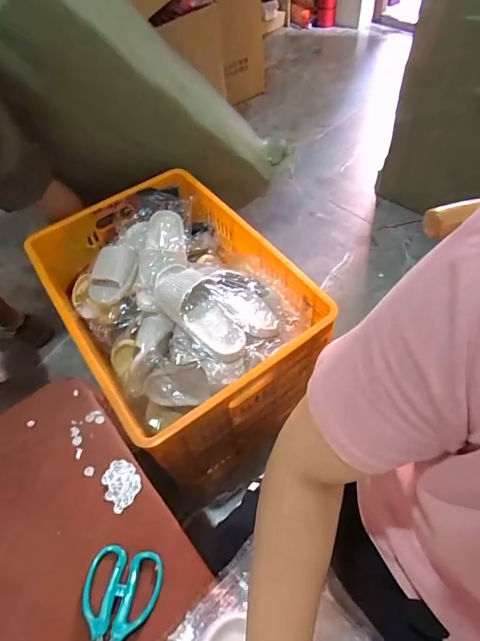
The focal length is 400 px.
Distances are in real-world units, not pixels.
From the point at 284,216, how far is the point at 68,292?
2.803ft

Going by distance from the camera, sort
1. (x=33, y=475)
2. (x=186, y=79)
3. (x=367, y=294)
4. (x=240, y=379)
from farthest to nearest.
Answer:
(x=367, y=294)
(x=186, y=79)
(x=240, y=379)
(x=33, y=475)

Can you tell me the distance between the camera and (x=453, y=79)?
109.8 centimetres

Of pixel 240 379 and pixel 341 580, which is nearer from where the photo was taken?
pixel 341 580

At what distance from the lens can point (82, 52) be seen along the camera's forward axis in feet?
2.69

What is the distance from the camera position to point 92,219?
107.6cm

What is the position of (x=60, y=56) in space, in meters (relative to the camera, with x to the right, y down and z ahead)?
(-0.382, -0.566, 0.825)

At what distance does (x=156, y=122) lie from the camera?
104.4 centimetres

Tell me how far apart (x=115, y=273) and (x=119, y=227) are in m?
0.23

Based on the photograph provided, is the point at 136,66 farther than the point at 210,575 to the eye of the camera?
Yes

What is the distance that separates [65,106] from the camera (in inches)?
37.23

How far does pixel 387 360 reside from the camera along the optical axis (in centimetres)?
20.9

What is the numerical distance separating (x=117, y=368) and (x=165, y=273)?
0.28m

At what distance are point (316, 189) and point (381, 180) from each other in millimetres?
264

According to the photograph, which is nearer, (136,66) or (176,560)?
(176,560)

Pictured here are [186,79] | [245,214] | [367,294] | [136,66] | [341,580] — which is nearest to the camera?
[341,580]

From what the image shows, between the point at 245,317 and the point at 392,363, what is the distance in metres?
0.63

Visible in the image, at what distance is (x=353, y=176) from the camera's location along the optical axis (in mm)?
1720

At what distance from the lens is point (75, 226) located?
1.06 meters

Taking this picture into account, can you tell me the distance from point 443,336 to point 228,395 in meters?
0.59

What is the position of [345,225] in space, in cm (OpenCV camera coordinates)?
(42.9, -39.2, 157.0)

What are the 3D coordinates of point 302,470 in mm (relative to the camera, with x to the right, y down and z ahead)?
(50, 115, 317)

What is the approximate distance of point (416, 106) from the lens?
120.0 centimetres
